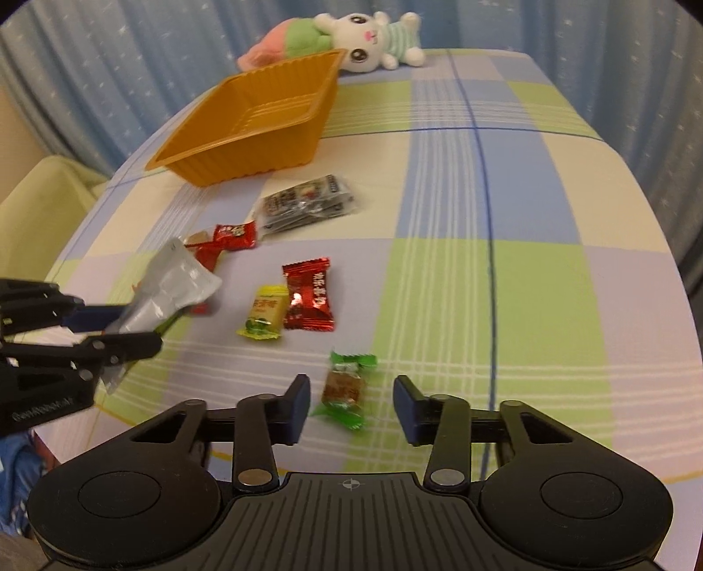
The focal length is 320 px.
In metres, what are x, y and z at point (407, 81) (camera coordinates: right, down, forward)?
(0.088, -0.341, 0.417)

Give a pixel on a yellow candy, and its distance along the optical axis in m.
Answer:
(263, 312), 0.216 m

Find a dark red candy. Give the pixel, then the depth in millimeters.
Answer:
(309, 294), 213 millimeters

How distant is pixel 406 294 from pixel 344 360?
0.208ft

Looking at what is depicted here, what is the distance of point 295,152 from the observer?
30.4cm

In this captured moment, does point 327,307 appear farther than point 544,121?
No

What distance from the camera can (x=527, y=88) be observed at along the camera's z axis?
353mm

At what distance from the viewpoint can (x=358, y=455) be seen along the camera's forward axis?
6.43 inches

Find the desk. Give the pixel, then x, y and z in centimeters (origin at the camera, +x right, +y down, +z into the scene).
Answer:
(505, 285), at (10.2, -1.2, 19.9)

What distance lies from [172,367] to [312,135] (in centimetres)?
25.1

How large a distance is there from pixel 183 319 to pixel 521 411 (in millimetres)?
249

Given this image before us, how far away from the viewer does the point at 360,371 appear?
179 mm

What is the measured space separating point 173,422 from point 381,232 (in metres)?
0.207

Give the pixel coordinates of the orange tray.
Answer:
(246, 149)

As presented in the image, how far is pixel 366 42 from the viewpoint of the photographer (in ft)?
1.379

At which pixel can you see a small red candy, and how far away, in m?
(233, 235), 0.265 m

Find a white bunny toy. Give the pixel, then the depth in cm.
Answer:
(373, 40), 42.0 cm

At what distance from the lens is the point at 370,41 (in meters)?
0.421

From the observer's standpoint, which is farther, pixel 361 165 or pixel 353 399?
pixel 361 165

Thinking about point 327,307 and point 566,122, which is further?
point 566,122

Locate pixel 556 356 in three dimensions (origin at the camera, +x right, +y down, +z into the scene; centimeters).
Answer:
(12.1, 3.1, 16.5)

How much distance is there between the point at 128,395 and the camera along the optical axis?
0.217 meters

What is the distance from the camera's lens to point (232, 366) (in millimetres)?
212
